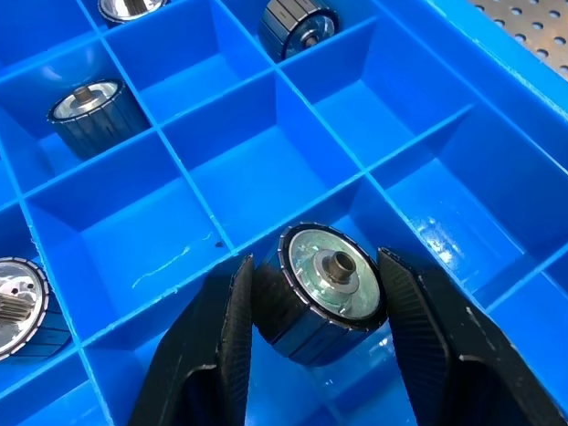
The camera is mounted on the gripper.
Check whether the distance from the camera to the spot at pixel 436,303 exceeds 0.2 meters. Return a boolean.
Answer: false
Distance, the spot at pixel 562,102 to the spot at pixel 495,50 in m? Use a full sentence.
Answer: The segment joining the spot at pixel 562,102 and the spot at pixel 495,50 has a length of 0.029 meters.
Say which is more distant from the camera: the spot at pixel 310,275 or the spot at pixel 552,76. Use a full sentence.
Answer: Looking at the spot at pixel 310,275 and the spot at pixel 552,76, the one further back is the spot at pixel 552,76.
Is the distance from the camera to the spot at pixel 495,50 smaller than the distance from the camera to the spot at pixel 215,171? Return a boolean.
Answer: true
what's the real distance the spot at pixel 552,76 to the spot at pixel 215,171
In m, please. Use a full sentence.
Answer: The 3D distance between the spot at pixel 552,76 and the spot at pixel 215,171 comes to 0.138 meters.
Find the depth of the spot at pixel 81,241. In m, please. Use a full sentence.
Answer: The camera sees the spot at pixel 81,241 at a depth of 0.156 meters.
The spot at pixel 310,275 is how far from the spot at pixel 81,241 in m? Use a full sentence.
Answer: The distance separating the spot at pixel 81,241 and the spot at pixel 310,275 is roughly 0.114 meters.
